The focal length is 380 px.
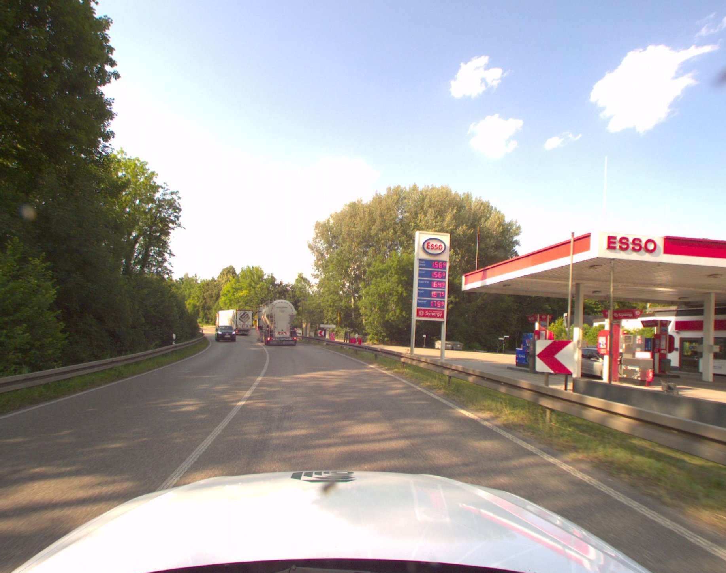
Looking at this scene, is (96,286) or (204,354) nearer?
(96,286)

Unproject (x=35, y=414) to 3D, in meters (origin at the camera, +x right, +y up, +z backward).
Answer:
(-6.00, -2.30, -6.14)

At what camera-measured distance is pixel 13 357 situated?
7.99 metres

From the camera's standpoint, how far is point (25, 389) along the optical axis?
280 inches

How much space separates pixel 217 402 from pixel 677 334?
31.2 meters

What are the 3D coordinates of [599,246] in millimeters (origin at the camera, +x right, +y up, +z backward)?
(8047, 1274, -14598)

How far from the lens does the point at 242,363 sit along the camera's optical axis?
16210 mm

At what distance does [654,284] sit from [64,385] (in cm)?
2486

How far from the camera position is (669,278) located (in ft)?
62.6

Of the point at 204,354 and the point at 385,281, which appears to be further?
the point at 385,281

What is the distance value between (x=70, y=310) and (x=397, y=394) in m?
12.8

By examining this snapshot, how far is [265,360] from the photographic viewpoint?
57.6 feet

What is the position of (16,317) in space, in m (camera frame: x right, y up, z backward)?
(-8.65, -0.72, -8.54)

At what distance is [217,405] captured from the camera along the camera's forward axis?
712 centimetres

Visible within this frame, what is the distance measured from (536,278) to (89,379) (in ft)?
61.3

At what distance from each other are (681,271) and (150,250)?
4263 cm

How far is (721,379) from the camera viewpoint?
2303 centimetres

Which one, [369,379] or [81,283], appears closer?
[369,379]

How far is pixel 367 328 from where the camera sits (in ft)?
208

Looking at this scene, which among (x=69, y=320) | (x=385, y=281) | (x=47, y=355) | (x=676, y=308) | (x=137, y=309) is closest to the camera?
(x=47, y=355)

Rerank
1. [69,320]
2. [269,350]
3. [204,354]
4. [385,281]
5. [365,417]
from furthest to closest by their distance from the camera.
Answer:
[385,281] > [269,350] > [204,354] > [69,320] > [365,417]

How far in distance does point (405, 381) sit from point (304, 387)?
2985mm

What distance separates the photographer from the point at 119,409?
677cm
